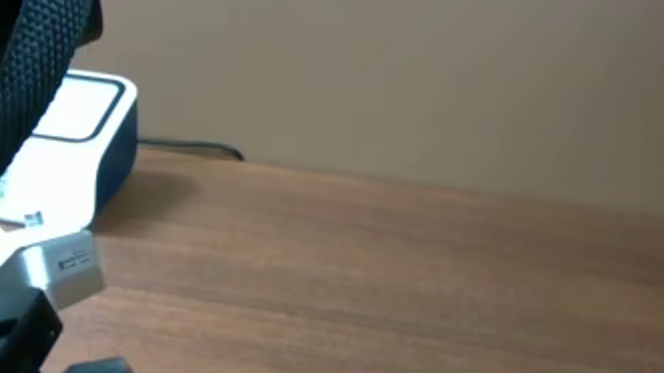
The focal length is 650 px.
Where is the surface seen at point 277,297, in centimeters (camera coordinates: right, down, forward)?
(-3.6, 7.5, 44.0)

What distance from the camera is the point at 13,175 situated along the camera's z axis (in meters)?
0.475

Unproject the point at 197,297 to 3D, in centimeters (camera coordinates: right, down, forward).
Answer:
(-8.8, 7.4, 43.1)

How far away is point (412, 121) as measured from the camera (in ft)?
2.004

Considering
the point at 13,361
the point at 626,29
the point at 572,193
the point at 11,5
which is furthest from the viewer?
the point at 572,193

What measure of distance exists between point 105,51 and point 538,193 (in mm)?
435

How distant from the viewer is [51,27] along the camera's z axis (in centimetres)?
12.7

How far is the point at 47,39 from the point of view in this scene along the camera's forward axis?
12.6 cm

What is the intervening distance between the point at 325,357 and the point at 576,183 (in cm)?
34.9

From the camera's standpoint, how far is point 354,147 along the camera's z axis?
62.8cm

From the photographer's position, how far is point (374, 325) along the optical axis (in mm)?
422

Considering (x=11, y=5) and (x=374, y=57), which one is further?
(x=374, y=57)

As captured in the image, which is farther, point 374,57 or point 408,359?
point 374,57

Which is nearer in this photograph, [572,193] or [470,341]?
[470,341]

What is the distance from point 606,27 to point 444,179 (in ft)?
0.650

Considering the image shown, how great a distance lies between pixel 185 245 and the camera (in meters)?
0.490

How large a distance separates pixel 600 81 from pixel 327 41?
24.7 centimetres

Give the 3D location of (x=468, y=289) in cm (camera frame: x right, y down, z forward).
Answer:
(10.0, 7.6, 47.4)

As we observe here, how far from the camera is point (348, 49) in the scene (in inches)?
23.16

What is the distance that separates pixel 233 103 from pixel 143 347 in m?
0.296

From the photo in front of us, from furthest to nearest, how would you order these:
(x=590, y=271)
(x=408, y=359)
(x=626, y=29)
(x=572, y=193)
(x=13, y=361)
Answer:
1. (x=572, y=193)
2. (x=626, y=29)
3. (x=590, y=271)
4. (x=408, y=359)
5. (x=13, y=361)

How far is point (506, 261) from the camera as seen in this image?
20.32 inches

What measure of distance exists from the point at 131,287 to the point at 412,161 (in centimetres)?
30.1
